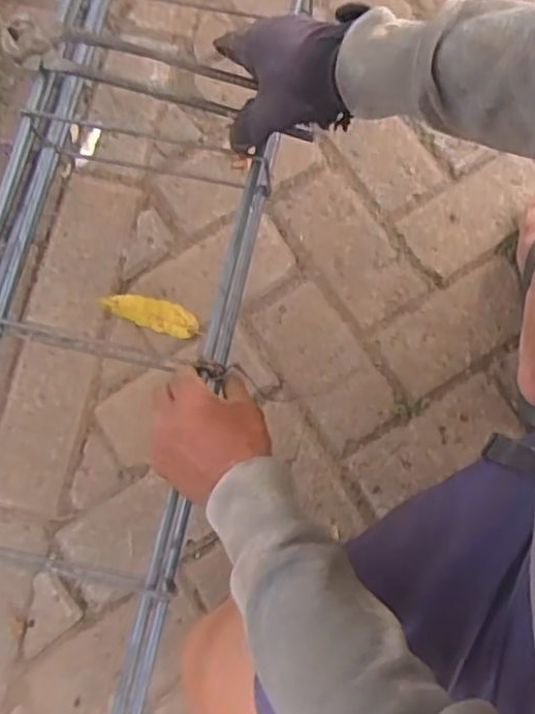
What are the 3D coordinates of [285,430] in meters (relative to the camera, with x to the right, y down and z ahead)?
(0.021, 0.083, 0.745)

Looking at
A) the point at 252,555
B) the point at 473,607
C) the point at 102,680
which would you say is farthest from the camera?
the point at 102,680

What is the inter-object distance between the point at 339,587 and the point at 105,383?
17.28 inches

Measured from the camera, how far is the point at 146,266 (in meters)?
0.78

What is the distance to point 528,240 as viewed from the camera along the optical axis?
0.73 meters

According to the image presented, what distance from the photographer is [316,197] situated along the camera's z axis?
0.78 m

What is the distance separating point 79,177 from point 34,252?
4.13 inches

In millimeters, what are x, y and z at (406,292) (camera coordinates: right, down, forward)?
(164, -76, 766)

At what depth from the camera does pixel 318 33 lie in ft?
1.59

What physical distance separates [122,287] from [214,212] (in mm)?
140

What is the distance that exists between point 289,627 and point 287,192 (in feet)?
1.73

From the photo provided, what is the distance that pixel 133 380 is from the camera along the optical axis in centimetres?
75.8

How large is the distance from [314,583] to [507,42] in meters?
0.35

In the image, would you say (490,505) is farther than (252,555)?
Yes

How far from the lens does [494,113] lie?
409 millimetres

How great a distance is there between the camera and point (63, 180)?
0.81 metres

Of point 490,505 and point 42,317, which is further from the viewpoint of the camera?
point 42,317

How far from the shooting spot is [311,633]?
39.2cm

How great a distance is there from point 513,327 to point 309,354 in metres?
0.25

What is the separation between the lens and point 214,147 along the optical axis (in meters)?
0.81

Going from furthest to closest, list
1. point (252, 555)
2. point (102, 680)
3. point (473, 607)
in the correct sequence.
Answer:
point (102, 680) → point (473, 607) → point (252, 555)

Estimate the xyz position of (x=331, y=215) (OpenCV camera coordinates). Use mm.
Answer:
(76, -167, 773)
